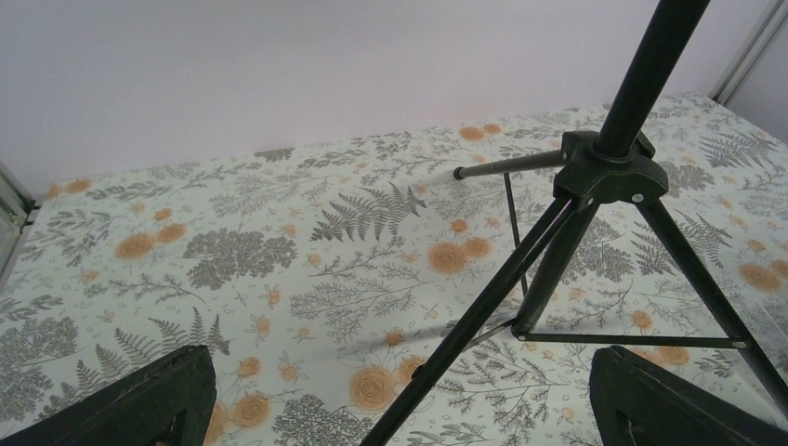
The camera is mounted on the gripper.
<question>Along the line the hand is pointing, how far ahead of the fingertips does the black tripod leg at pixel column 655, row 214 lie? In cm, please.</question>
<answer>15.5</answer>
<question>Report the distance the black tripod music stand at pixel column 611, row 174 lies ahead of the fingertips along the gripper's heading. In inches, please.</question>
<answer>5.6</answer>
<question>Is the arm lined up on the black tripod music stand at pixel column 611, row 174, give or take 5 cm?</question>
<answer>no</answer>
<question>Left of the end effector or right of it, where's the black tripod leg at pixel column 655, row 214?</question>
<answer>right</answer>
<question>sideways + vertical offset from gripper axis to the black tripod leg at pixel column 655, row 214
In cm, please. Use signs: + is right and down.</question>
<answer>[15.6, 2.8]</answer>
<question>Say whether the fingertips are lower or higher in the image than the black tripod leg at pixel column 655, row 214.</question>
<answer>lower</answer>
